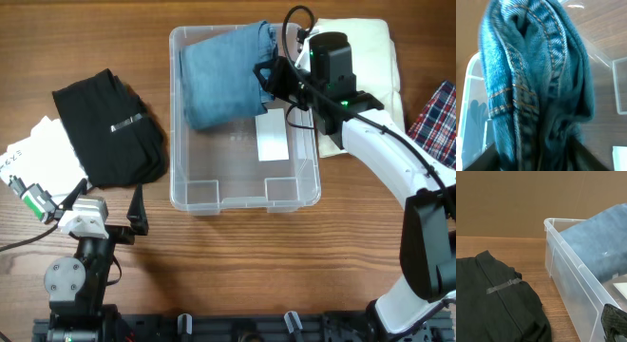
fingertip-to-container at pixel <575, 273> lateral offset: right 2.8 inches
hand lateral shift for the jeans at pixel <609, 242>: right 6.4 inches
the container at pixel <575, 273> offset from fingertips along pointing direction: 4.9 inches
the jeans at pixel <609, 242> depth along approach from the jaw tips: 8.7 inches
